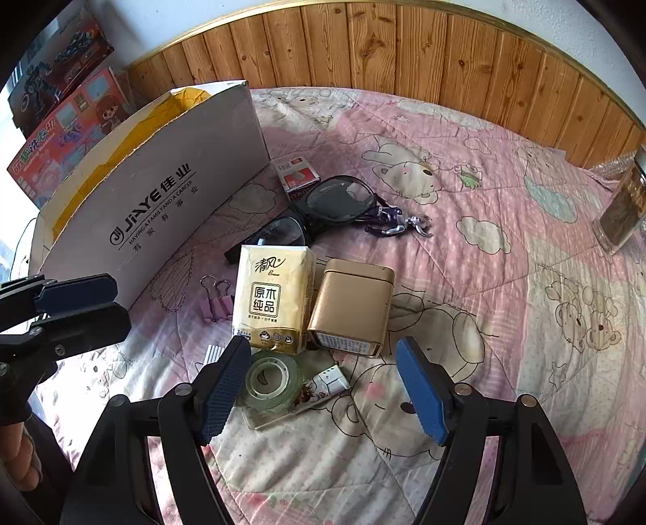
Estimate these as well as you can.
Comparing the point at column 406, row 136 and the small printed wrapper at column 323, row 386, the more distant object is the point at column 406, row 136.
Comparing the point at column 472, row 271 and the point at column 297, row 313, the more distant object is the point at column 472, row 271.
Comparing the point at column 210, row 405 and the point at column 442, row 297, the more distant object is the point at column 442, row 297.
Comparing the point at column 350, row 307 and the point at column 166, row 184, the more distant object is the point at column 166, row 184.
